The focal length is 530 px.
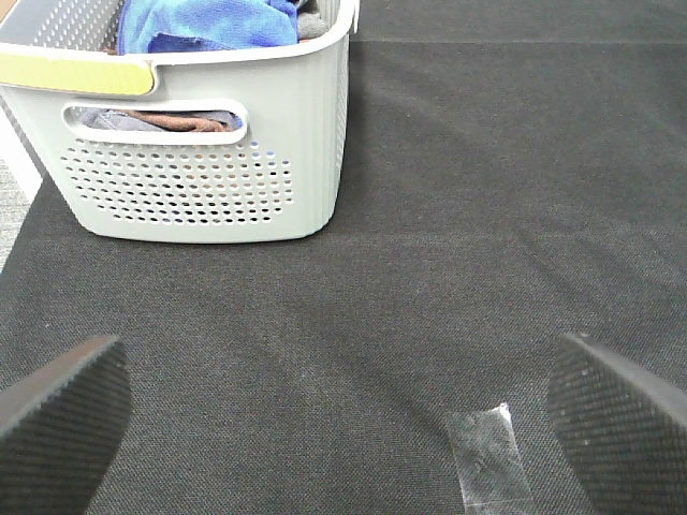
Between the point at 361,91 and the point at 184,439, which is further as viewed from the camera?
the point at 361,91

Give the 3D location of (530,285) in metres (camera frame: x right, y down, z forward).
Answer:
(0.155, 0.043, 0.437)

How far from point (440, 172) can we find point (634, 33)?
38.9 cm

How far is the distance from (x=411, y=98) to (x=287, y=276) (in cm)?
28.3

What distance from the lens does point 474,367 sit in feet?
1.278

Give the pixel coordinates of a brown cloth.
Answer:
(177, 120)

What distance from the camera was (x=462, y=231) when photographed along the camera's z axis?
0.476 m

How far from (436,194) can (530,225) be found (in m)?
0.090

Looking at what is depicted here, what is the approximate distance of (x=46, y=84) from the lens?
324 mm

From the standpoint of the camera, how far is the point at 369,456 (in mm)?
348

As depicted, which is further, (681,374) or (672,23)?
(672,23)

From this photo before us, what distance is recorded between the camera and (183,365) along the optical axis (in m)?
0.391

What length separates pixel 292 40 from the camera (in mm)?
561

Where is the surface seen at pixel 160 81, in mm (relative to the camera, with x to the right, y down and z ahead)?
(-109, -93, 322)

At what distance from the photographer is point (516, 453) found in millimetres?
349

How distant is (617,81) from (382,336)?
17.71 inches

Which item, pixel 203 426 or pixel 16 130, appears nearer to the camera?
pixel 203 426

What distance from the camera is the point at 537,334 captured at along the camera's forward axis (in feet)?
1.337
